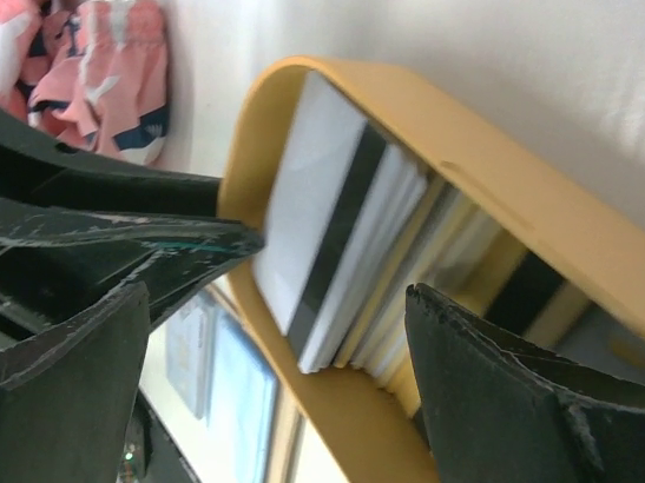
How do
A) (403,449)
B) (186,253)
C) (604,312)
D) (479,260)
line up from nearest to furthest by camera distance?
(604,312), (479,260), (403,449), (186,253)

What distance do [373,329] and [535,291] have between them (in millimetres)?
57

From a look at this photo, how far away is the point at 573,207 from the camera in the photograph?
0.373 feet

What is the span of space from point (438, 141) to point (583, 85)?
4.2 centimetres

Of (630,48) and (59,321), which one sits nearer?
(630,48)

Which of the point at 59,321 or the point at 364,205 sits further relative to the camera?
the point at 59,321

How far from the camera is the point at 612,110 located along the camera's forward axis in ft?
0.41

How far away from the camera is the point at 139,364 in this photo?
0.434 feet

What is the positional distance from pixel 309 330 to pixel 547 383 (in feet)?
0.31

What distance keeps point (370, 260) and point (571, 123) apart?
0.202 ft

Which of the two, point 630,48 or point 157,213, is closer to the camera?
point 630,48

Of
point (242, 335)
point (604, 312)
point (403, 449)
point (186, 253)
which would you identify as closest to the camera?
point (604, 312)

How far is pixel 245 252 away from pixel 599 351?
11.6cm

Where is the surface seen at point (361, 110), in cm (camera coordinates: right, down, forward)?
(1.0, -3.5, 13.6)

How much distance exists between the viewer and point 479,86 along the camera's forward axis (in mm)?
151

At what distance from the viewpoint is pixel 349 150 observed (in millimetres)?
139

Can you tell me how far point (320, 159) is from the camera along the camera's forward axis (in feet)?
0.50

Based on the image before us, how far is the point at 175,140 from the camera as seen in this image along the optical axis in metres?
0.33

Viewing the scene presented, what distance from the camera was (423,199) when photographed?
0.13 meters

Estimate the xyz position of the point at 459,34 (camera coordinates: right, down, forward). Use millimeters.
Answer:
(40, -61, 154)

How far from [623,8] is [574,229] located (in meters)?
0.06

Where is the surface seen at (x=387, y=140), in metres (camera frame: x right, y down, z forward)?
(0.016, -0.025, 0.129)

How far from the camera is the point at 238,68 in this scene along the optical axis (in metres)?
0.25
